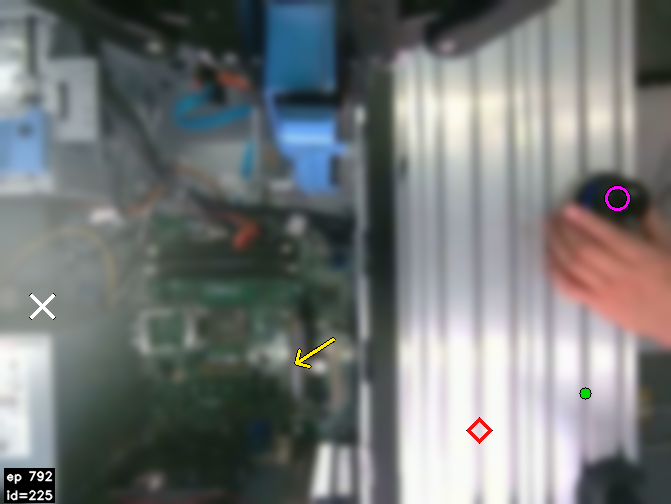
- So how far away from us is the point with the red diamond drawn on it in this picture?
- 0.462m
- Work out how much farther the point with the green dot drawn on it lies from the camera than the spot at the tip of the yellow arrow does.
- 0.083m
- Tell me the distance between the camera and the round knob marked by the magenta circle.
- 0.404m
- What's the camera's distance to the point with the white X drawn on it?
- 0.435m
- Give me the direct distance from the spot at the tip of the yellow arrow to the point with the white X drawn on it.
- 0.284m
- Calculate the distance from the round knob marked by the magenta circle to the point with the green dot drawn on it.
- 0.217m
